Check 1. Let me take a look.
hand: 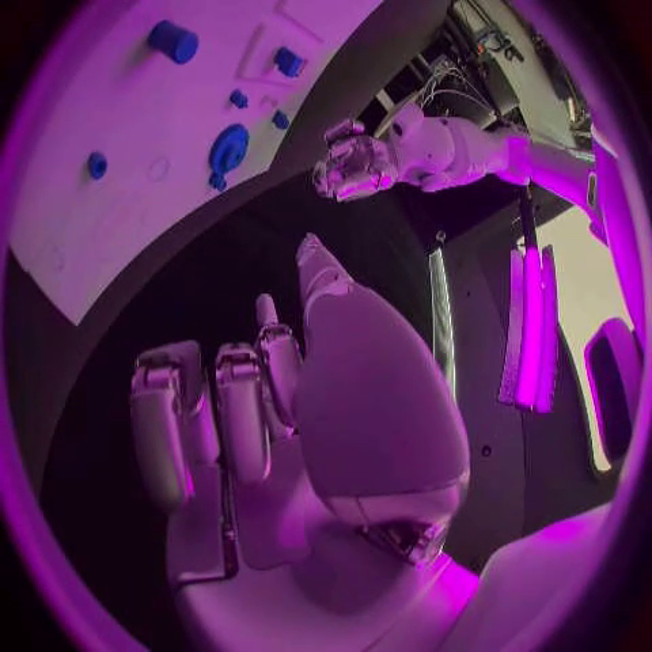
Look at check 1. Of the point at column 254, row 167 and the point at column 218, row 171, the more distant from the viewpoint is the point at column 254, row 167.
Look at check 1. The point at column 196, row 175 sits 16.8 cm from the camera.
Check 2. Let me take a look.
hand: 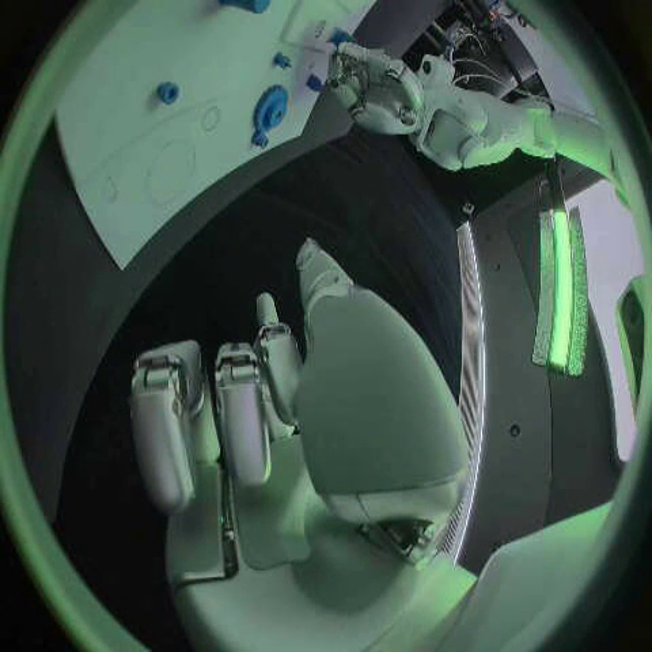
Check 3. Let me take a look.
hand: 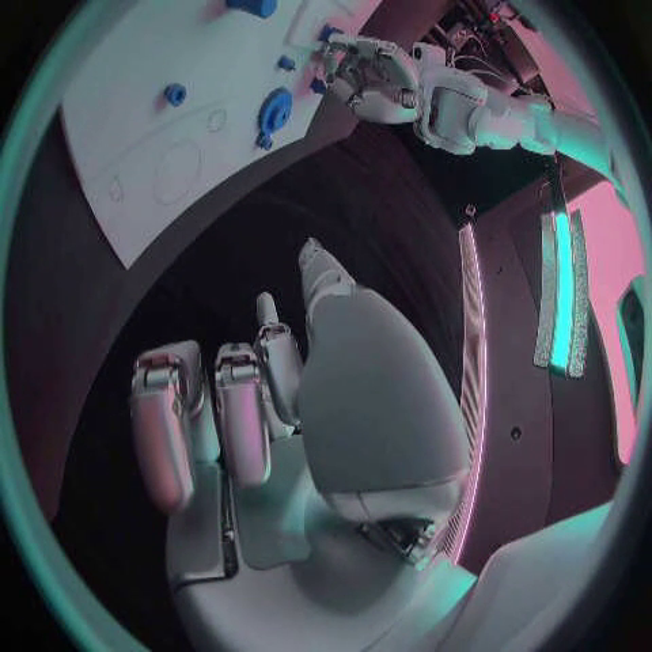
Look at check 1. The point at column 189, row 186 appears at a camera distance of 17.1 cm.
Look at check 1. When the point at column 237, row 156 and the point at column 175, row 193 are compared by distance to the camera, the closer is the point at column 175, row 193.
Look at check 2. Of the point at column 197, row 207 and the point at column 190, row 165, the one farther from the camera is the point at column 197, row 207.
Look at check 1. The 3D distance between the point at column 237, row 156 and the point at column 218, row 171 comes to 3.0 cm.
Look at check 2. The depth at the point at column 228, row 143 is 17.7 cm.
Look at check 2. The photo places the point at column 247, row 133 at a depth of 19.3 cm.
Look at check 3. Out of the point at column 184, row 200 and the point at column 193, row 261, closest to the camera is the point at column 184, row 200.
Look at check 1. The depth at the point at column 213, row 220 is 31.1 cm.
